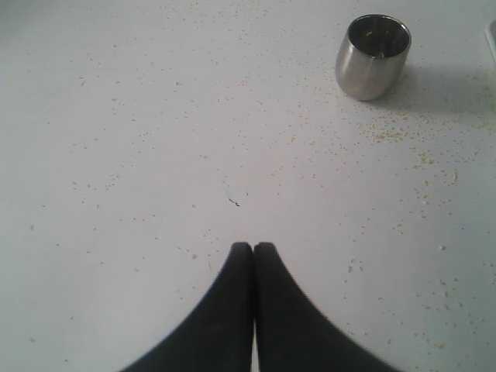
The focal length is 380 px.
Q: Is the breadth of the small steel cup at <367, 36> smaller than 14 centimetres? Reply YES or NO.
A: YES
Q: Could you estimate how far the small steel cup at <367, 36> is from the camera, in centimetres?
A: 44.0 centimetres
